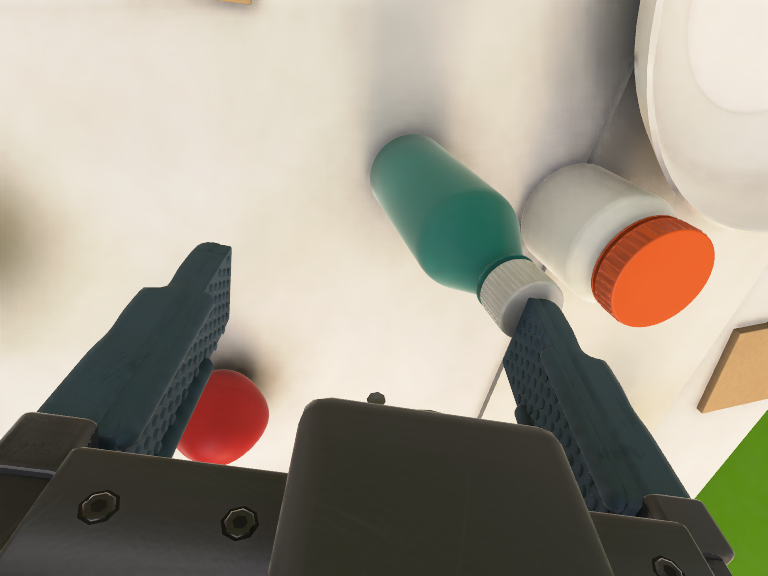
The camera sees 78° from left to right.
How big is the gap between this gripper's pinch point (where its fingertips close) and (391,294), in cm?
15.7

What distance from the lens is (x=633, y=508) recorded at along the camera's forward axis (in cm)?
9.2

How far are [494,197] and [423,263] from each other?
0.04 metres

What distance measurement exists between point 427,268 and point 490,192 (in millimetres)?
40

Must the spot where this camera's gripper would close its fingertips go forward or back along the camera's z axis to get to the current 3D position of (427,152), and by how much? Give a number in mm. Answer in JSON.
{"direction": "forward", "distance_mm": 73}

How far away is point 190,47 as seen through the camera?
217 mm

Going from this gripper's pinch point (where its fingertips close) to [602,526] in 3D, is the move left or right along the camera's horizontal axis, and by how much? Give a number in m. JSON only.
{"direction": "right", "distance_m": 0.036}

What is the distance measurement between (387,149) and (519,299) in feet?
0.43

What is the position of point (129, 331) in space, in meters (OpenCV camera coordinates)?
(-0.055, 0.009, 0.104)

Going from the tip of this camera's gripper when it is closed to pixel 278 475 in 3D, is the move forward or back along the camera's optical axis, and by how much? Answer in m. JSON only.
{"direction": "back", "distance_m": 0.088}

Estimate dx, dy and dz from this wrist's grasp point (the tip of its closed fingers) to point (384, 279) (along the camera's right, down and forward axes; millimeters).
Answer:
(3, -12, 150)

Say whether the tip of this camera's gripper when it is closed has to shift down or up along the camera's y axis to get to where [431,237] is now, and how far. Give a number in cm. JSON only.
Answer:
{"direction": "up", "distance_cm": 2.7}

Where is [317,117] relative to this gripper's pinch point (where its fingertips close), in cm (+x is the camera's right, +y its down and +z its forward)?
(-3.2, -9.4, 8.8)

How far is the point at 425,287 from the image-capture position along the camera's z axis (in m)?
0.32

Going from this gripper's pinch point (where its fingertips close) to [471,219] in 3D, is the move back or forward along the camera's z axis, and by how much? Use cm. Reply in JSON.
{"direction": "forward", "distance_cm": 2.4}

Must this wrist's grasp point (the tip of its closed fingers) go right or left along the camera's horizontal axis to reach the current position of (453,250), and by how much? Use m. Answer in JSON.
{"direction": "right", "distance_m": 0.029}

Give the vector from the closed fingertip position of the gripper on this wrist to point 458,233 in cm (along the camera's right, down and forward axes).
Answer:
(3.1, -2.7, 2.4)

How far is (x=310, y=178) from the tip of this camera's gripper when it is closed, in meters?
0.13

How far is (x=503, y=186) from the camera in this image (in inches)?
11.53

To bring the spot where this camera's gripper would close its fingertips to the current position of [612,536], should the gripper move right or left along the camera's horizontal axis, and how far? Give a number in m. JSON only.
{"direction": "right", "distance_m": 0.037}
